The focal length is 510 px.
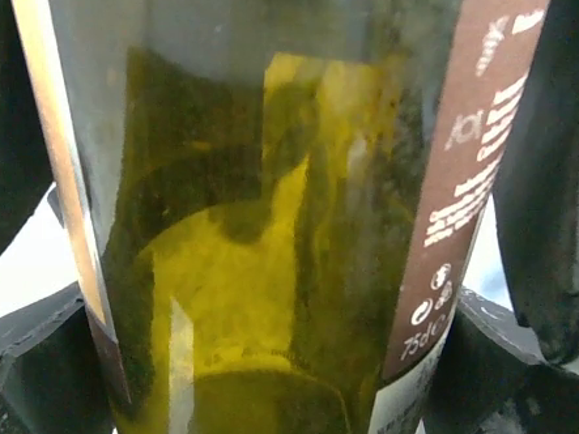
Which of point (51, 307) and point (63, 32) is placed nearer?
point (63, 32)

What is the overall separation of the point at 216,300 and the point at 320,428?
27mm

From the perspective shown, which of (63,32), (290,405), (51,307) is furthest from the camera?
(51,307)

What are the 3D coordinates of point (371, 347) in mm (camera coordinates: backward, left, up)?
(-78, -12, -20)

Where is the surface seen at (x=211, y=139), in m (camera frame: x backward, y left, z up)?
(-0.063, 0.010, 0.010)

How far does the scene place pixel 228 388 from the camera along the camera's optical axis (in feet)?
0.253

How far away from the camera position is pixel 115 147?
0.067 m

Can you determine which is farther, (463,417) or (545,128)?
(463,417)

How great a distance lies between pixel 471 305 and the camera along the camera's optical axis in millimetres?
104

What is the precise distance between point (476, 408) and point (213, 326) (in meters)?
0.052

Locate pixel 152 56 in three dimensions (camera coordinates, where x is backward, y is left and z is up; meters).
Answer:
(-0.059, 0.016, 0.019)

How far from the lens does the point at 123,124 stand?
0.065 m

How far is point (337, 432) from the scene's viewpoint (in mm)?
83

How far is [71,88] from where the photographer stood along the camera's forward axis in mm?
64

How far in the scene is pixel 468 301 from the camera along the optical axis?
0.107m

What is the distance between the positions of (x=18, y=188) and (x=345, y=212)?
5.6cm

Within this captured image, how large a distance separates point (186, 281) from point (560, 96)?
2.37 inches

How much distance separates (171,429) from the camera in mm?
86

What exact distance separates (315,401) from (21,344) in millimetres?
48

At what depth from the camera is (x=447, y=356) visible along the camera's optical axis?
10.9 centimetres

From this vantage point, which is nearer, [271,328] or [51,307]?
[271,328]

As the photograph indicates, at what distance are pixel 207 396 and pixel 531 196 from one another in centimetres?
5.9

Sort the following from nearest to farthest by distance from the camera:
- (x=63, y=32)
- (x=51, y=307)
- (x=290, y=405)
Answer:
1. (x=63, y=32)
2. (x=290, y=405)
3. (x=51, y=307)
